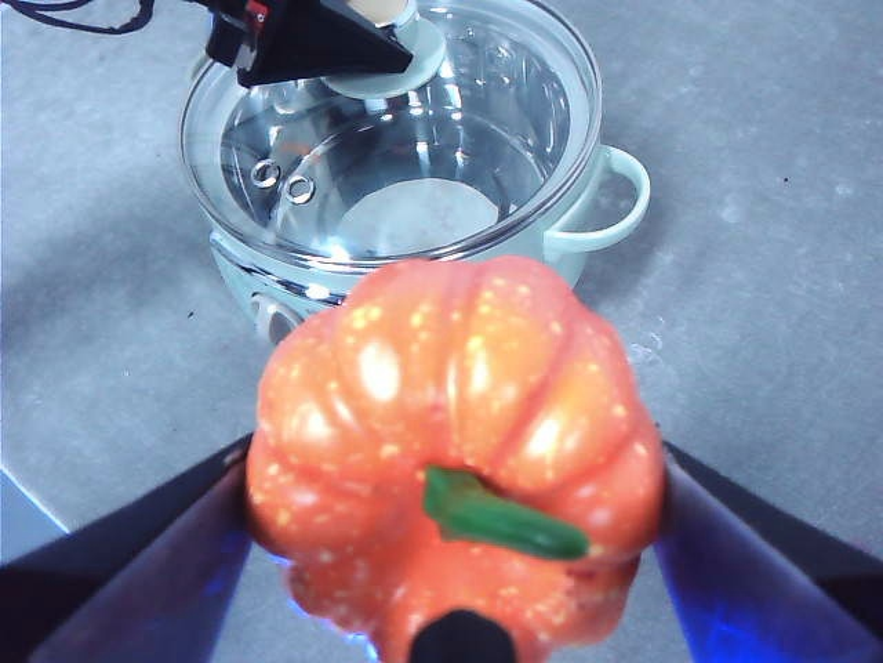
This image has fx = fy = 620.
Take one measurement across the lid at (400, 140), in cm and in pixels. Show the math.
Actual size ≈ 23.2 cm
Edge pixels: (201, 202), (599, 79)
Size in the image = sqrt((599 - 201)^2 + (202 - 79)^2) = 417 px
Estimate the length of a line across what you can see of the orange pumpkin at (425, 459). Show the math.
Actual size ≈ 7.3 cm
Edge pixels: (249, 459), (662, 459)
Size in the image = 662 - 249 = 413 px
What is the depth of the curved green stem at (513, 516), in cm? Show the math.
Actual size ≈ 2.3 cm
Edge pixels: (423, 498), (579, 529)
Size in the image = sqrt((579 - 423)^2 + (529 - 498)^2) = 159 px
Depth = focal length * actual size / size in the image = 620 * 2.3 / 159 = 9.0 cm
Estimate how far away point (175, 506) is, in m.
0.10
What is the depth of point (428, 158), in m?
0.49
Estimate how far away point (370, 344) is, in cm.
9.9
